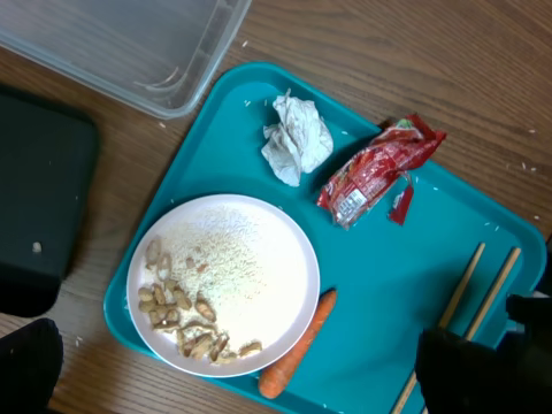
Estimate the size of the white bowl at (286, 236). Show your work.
Physical span ~ 18.5 cm
Edge pixels: (128, 285), (319, 285)
Span in pixels = 319 - 128 = 191 px
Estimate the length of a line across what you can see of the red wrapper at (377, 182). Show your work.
Physical span ~ 11.9 cm
Edge pixels: (350, 226), (418, 117)
Span in pixels = sqrt((418 - 350)**2 + (226 - 117)**2) = 128 px
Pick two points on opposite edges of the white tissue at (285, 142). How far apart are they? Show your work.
Physical span ~ 6.1 cm
Edge pixels: (267, 160), (317, 113)
Span in pixels = sqrt((317 - 267)**2 + (160 - 113)**2) = 69 px
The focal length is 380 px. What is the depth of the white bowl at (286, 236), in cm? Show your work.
Depth = focal length * physical span / span in pixels = 380 * 18.5 / 191 = 36.8 cm
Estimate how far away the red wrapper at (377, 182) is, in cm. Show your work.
Depth = focal length * physical span / span in pixels = 380 * 11.9 / 128 = 35.3 cm
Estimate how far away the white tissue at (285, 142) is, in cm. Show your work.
Depth = focal length * physical span / span in pixels = 380 * 6.1 / 69 = 33.6 cm
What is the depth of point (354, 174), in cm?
35.2
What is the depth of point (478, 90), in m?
0.382
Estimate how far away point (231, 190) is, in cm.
36.2
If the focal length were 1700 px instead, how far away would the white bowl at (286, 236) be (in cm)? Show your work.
Depth = focal length * physical span / span in pixels = 1700 * 18.5 / 191 = 164.7 cm
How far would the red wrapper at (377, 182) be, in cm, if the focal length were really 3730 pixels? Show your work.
Depth = focal length * physical span / span in pixels = 3730 * 11.9 / 128 = 346.8 cm
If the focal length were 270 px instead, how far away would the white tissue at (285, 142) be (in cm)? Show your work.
Depth = focal length * physical span / span in pixels = 270 * 6.1 / 69 = 23.9 cm
